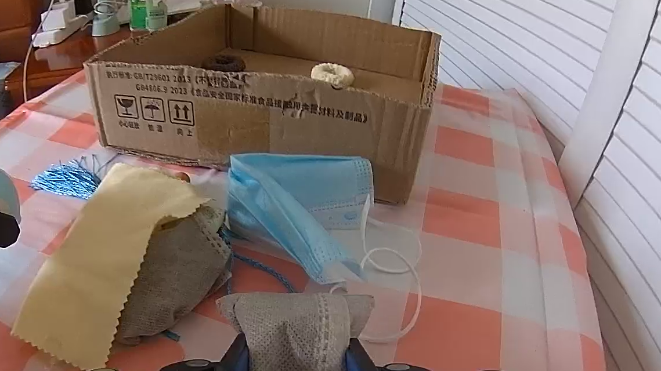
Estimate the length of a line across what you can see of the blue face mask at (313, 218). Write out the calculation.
Real span ≈ 8.2 cm
Endpoints: (229, 215), (363, 221)
Apparent span = sqrt((363 - 229)^2 + (221 - 215)^2) = 134 px
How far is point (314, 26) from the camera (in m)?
0.441
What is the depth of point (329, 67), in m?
0.415
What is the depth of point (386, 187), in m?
0.276
